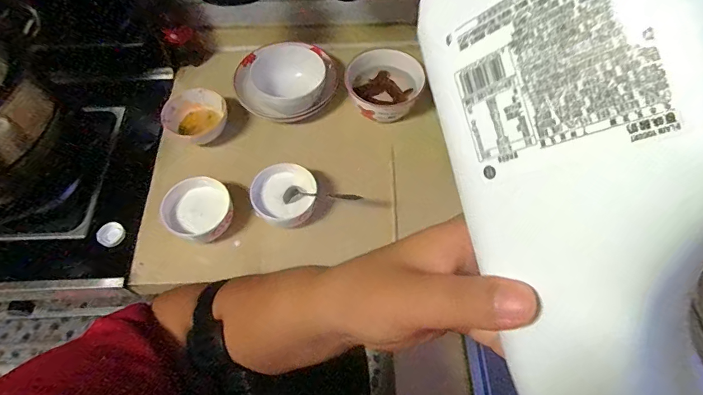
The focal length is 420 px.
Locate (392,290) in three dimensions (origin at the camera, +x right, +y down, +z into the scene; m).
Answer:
(0.020, 0.044, 0.199)

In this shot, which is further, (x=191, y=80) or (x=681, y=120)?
(x=191, y=80)

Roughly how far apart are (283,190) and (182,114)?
0.848 feet

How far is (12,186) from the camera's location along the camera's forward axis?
2.209 feet

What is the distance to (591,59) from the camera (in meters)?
0.13

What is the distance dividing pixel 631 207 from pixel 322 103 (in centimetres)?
68.4

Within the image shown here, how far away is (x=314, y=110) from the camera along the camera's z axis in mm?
779

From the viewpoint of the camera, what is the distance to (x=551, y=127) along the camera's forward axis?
146 millimetres

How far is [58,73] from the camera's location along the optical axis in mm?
735

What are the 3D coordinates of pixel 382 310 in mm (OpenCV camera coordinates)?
(15, 54, 198)

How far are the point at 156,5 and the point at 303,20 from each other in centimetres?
28.2

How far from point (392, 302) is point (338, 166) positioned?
63.1cm

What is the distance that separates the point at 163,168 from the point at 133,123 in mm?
180

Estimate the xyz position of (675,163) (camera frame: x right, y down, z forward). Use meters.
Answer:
(0.097, -0.010, 0.124)

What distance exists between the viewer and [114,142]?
2.624 feet

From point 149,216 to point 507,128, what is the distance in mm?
670

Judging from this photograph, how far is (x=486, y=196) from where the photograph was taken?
172 mm

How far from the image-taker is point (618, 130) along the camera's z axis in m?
0.13

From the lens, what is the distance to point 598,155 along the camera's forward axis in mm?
137

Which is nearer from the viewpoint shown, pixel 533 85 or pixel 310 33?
pixel 533 85

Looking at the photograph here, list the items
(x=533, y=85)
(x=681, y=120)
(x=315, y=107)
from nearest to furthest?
1. (x=681, y=120)
2. (x=533, y=85)
3. (x=315, y=107)

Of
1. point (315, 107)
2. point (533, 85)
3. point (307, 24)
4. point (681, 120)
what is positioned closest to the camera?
point (681, 120)

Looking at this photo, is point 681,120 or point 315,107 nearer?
point 681,120
